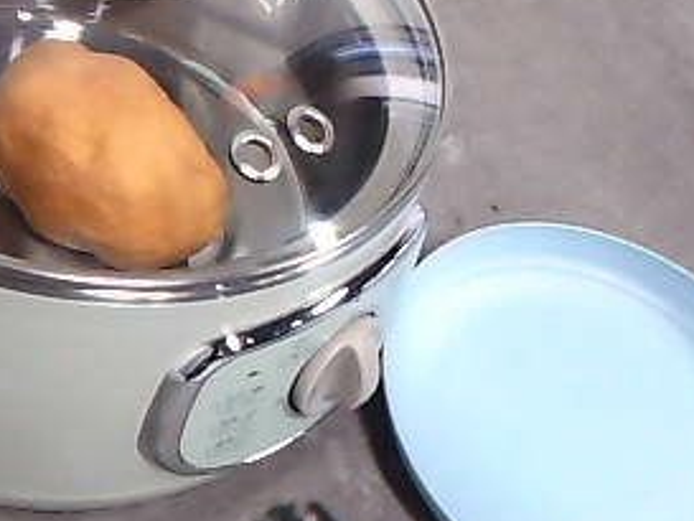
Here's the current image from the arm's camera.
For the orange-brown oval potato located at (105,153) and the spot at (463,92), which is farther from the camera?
the spot at (463,92)
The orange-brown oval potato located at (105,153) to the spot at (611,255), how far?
26.6 cm or so.
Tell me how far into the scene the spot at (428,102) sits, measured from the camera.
Somewhere near 39.7 cm.
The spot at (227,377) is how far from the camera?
Estimated at 33.4 cm.
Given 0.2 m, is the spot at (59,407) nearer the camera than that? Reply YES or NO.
NO.
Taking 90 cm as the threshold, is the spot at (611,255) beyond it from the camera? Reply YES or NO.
NO.
